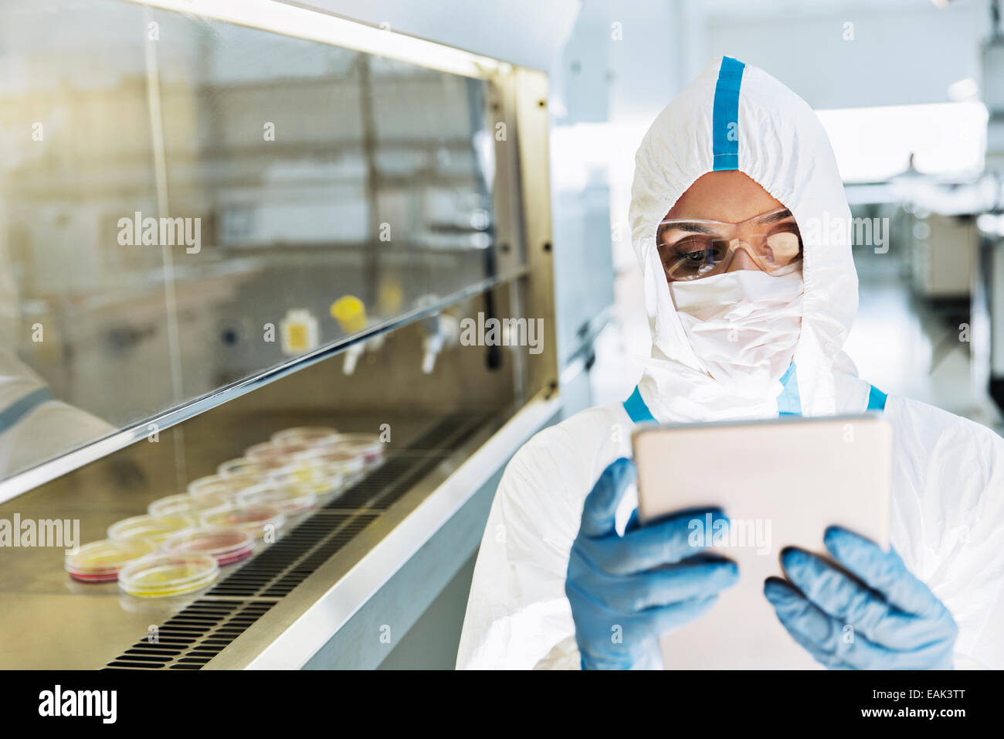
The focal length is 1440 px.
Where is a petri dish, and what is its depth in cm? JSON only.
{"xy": [167, 574], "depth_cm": 141.6}
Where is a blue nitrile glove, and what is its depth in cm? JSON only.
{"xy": [635, 577], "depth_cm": 102.3}
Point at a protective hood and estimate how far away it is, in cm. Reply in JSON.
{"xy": [794, 180], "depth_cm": 119.6}
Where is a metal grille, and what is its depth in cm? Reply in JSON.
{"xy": [290, 560], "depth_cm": 147.5}
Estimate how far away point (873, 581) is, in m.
0.987
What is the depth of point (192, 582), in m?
1.400
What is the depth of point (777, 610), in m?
0.992
